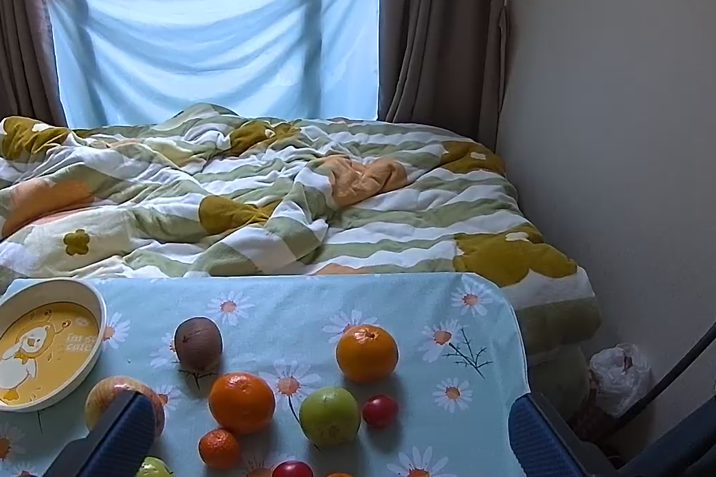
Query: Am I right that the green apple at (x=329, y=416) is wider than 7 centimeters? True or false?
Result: False
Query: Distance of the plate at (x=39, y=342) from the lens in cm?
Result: Its depth is about 42.1 centimeters.
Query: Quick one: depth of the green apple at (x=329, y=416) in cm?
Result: Close to 33.3 centimeters.
